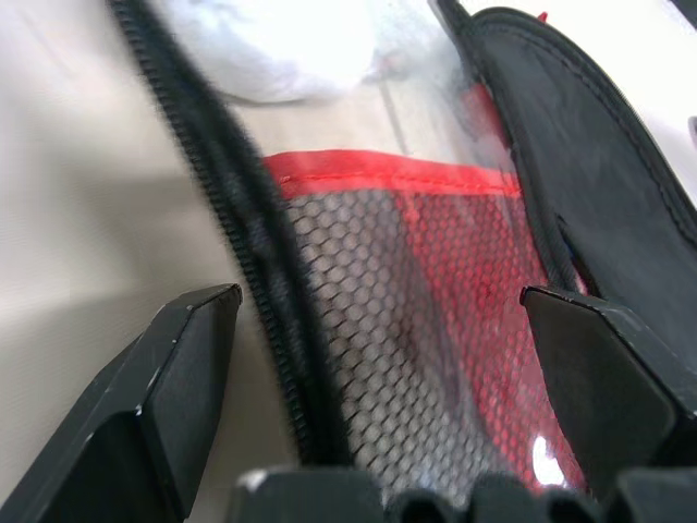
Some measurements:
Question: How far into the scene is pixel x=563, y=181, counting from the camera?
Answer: 20.1 centimetres

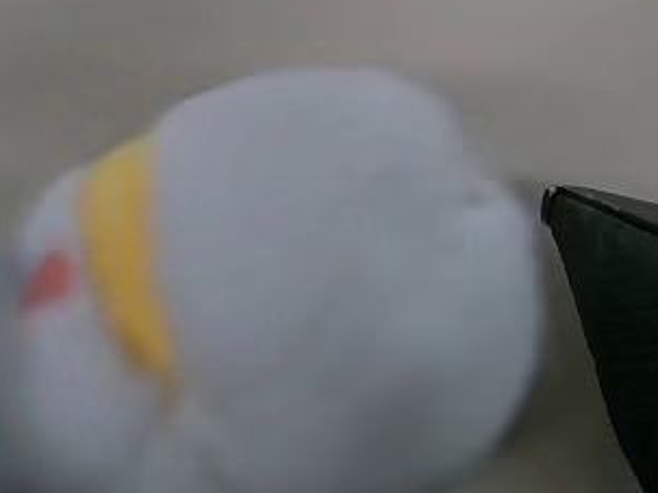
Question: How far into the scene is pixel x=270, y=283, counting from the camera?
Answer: 7.6 centimetres

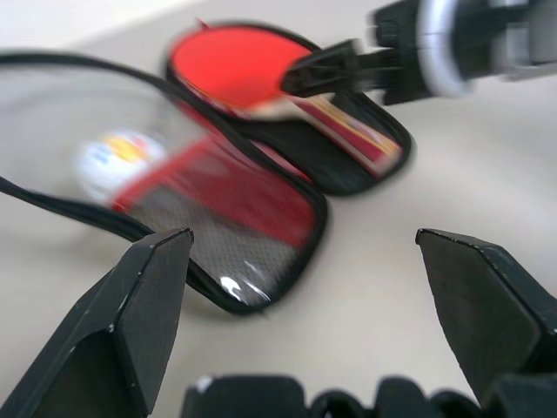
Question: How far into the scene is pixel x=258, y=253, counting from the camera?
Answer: 22.5 centimetres

